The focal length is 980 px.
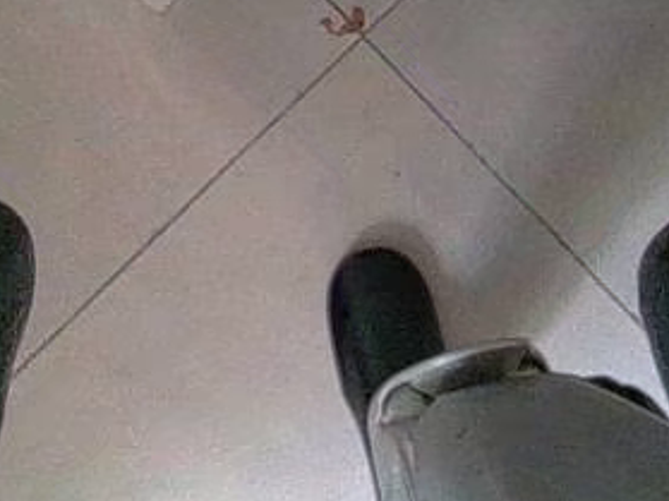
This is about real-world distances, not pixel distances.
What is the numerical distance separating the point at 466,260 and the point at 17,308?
0.551 m

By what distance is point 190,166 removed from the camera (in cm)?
63.3

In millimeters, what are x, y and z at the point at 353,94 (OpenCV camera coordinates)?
(12, -101, 630)

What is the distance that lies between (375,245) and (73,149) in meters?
0.208

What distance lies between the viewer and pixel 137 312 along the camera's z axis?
0.639 metres

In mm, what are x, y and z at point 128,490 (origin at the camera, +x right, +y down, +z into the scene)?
(-137, 158, 645)

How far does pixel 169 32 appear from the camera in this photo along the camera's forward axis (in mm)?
627

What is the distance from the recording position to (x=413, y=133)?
0.631 meters

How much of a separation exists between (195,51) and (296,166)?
0.100 meters

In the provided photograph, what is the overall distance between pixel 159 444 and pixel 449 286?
21.6 cm

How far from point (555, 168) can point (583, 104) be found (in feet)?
0.147

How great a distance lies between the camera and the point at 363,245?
0.636 metres

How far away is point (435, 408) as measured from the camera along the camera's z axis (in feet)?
1.032

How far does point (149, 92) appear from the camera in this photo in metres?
0.630

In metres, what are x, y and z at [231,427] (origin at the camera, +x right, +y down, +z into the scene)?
(-0.068, 0.116, 0.641)

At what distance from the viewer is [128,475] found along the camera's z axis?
0.645 m

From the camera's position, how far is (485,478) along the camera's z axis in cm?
24.0

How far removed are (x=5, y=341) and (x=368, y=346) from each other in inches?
20.37
